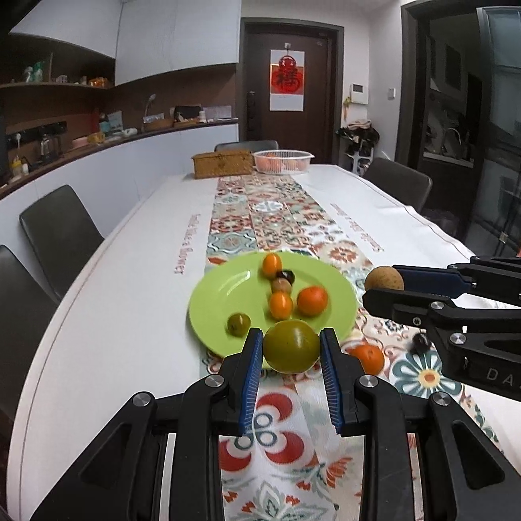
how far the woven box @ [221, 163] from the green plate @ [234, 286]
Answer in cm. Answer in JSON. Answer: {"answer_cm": 77.7}
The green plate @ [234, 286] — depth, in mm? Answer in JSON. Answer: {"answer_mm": 357}
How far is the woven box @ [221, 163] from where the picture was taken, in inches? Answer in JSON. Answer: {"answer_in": 36.8}
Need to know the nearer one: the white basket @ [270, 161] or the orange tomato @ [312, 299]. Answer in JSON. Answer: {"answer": "orange tomato"}
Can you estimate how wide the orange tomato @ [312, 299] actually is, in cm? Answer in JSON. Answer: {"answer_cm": 3.8}
